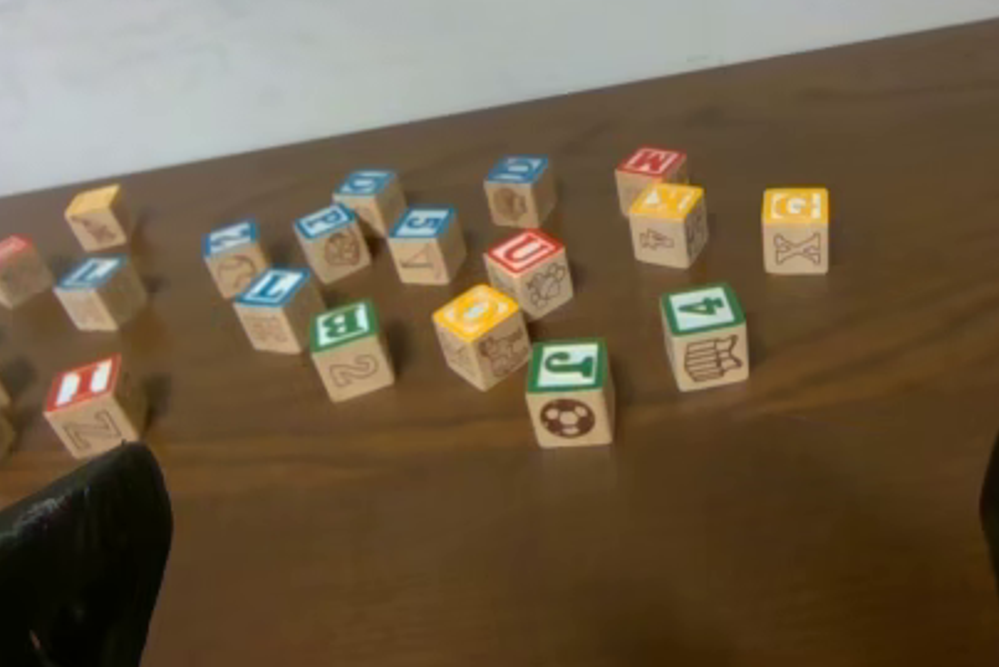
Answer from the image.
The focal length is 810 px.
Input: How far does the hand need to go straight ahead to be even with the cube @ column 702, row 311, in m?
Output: roughly 0.214 meters
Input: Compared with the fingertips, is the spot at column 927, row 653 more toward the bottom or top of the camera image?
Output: bottom
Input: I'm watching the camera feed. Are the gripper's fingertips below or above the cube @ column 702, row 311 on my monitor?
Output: below
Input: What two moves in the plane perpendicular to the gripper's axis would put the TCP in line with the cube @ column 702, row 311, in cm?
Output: 5.7 centimeters to the right, 10.1 centimeters down
